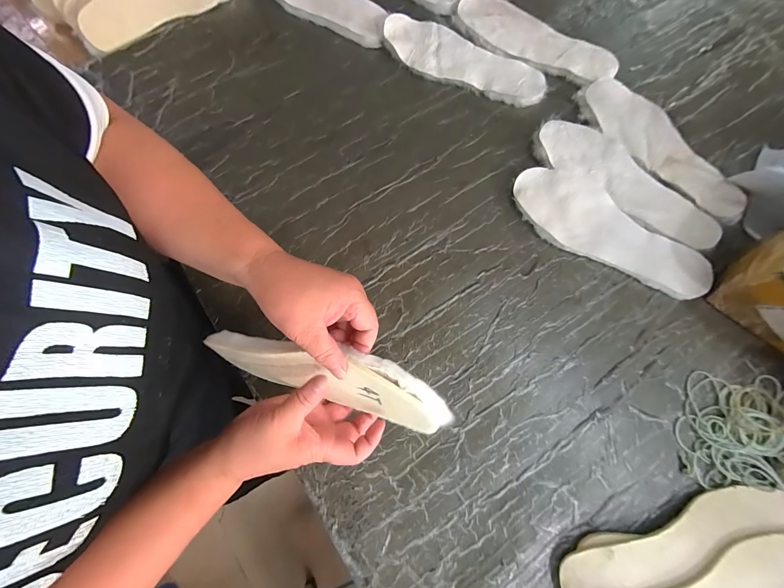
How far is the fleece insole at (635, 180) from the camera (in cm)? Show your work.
Edge pixels: (540, 128), (720, 239)
Actual size ≈ 28.7 cm
Size in pixels = √((720 − 540)² + (239 − 128)²) = 211 px
Focal length ≈ 330 px
Depth = focal length × actual size / size in pixels = 330 × 28.7 / 211 = 44.9 cm
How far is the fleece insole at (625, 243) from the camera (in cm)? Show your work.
Edge pixels: (519, 174), (703, 295)
Actual size ≈ 28.5 cm
Size in pixels = √((703 − 519)² + (295 − 174)²) = 220 px
Depth = focal length × actual size / size in pixels = 330 × 28.5 / 220 = 42.8 cm
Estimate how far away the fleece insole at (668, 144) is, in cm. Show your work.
Edge pixels: (589, 84), (743, 213)
Actual size ≈ 28.1 cm
Size in pixels = √((743 − 589)² + (213 − 84)²) = 201 px
Depth = focal length × actual size / size in pixels = 330 × 28.1 / 201 = 46.1 cm
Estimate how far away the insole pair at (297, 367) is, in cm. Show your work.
Edge pixels: (209, 335), (453, 419)
Actual size ≈ 25.1 cm
Size in pixels = √((453 − 209)² + (419 − 335)²) = 258 px
Depth = focal length × actual size / size in pixels = 330 × 25.1 / 258 = 32.1 cm
